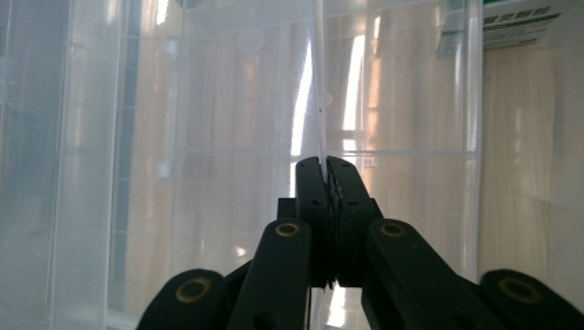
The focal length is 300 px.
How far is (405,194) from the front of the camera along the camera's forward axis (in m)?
0.268

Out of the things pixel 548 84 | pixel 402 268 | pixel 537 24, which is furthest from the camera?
pixel 548 84

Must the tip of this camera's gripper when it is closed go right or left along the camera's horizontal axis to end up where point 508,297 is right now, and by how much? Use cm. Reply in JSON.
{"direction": "right", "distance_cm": 3.1}

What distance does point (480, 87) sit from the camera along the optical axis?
250 mm

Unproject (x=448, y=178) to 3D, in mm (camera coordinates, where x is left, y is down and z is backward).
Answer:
(-135, 12, -258)

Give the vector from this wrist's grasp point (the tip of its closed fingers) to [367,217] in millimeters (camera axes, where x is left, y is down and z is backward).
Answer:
(-11, 7, 33)

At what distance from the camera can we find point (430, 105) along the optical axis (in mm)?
263

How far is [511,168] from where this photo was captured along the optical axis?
0.244m

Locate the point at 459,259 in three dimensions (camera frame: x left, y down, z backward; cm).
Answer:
(-14.3, 8.1, -25.5)

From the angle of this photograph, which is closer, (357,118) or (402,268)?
(402,268)

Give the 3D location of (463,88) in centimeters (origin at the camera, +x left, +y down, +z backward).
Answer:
(-14.6, -6.5, -25.4)

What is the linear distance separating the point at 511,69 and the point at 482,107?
1.46 inches

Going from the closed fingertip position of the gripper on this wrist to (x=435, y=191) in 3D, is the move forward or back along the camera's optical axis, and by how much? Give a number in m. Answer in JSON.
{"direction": "forward", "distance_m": 0.147}

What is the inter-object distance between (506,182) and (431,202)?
0.060 meters

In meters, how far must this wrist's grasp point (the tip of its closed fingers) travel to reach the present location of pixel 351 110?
0.181

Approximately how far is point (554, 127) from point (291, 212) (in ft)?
0.835

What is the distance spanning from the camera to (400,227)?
0.074 m

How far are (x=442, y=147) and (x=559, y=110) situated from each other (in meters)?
0.087

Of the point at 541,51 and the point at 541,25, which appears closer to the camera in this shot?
the point at 541,25

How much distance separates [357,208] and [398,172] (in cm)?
20.4

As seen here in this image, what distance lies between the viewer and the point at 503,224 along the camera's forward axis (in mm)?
245

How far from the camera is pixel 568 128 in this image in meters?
0.230

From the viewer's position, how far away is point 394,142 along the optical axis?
0.272 meters

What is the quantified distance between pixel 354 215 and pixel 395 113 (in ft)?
0.703

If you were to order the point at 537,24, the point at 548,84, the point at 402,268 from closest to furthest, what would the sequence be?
the point at 402,268 < the point at 537,24 < the point at 548,84

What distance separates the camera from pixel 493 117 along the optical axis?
0.816 ft

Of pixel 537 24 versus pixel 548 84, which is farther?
pixel 548 84
